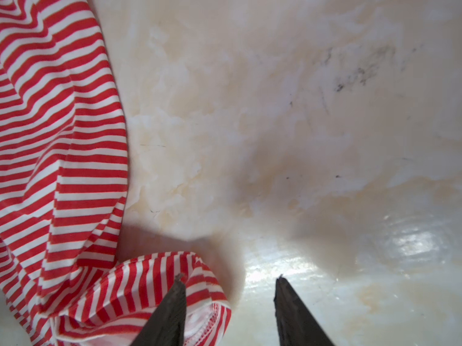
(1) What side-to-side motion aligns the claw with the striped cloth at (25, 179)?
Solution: Left: 17 cm.
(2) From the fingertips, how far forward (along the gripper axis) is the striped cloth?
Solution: 9 cm.
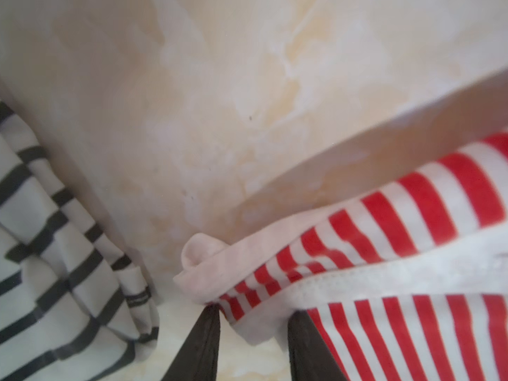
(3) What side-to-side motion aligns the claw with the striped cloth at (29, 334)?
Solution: Left: 10 cm.
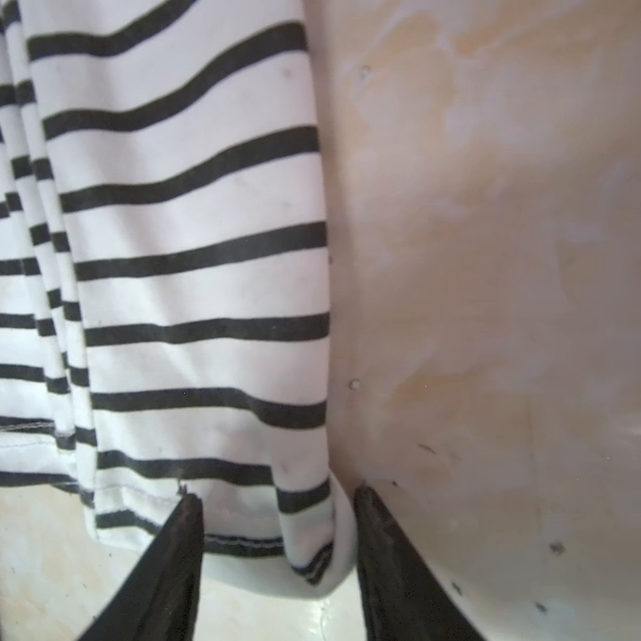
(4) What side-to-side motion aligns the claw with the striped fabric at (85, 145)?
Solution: Left: 5 cm.
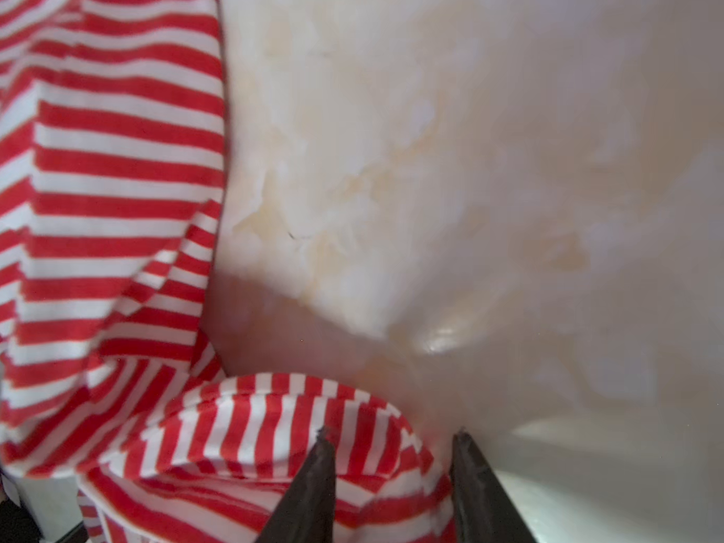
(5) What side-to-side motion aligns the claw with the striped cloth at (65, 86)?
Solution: Left: 8 cm.
